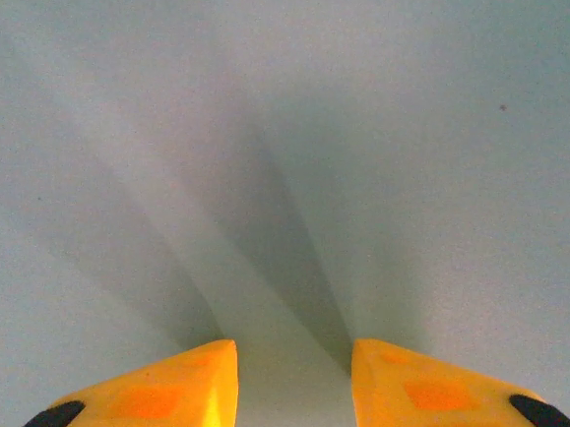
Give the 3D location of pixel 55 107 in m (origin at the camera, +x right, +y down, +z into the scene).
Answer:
(-0.051, -0.023, 0.085)

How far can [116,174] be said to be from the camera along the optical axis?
8.8 centimetres

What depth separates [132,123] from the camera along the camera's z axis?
86 millimetres

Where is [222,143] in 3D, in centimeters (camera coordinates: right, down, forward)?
(-1.4, -1.6, 8.6)

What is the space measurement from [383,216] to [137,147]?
58 millimetres

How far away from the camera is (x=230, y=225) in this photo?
89 millimetres

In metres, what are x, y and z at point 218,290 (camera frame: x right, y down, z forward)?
(-0.016, 0.018, 0.092)

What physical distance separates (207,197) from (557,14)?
8.5cm

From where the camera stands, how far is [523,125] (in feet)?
0.28

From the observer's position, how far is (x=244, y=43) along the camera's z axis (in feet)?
0.27

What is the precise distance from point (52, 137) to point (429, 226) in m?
0.09

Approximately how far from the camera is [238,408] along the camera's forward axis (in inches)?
3.88

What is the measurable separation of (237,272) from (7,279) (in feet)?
0.18

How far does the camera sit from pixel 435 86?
0.08 meters

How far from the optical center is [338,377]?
3.78 inches

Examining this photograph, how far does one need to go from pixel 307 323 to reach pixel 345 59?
0.199 feet

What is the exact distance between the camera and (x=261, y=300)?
0.09m

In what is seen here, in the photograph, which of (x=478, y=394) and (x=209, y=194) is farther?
(x=209, y=194)

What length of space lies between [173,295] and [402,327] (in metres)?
0.06

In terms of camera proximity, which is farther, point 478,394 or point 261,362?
point 261,362
